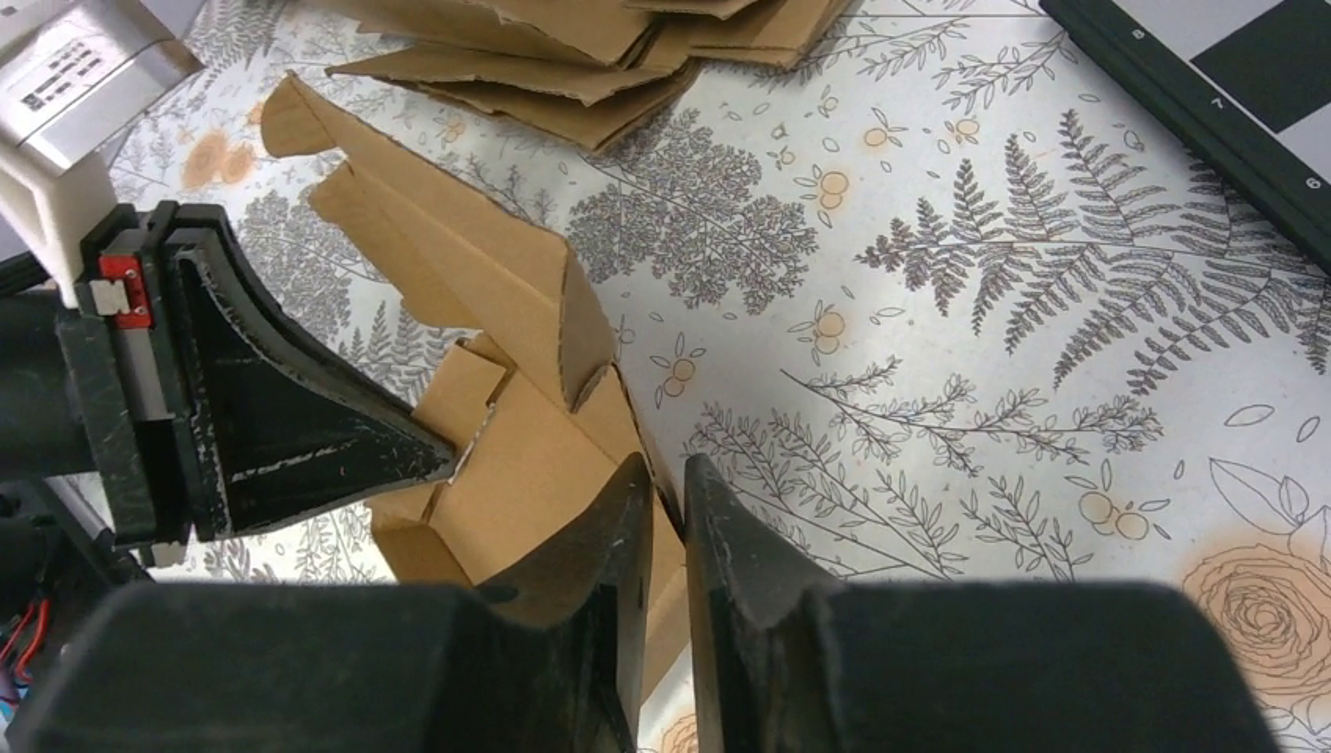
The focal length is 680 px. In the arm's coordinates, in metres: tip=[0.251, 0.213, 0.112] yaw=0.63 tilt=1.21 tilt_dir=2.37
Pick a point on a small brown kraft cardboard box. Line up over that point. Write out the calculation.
Small brown kraft cardboard box: pixel (565, 432)
Going straight down, the gripper lands at: (793, 516)
Error right in the image ~ -0.078 m
Error up in the image ~ 0.032 m
Image right, in the arm's axes = (cos(yaw), sin(yaw)) = (cos(0.63), sin(0.63)) = (0.808, 0.589)
Image up, in the arm's axes = (-sin(yaw), cos(yaw)) = (-0.589, 0.808)
Move = error right * image right + error up * image up = -0.078 * (0.808, 0.589) + 0.032 * (-0.589, 0.808) = (-0.082, -0.020) m
New position = tip + move = (0.251, 0.213) + (-0.082, -0.020) = (0.169, 0.193) m
Length of the move = sqrt((-0.082)**2 + (-0.020)**2) = 0.084 m
Already lined up (within 0.02 m)? 0.084 >= 0.02, so no
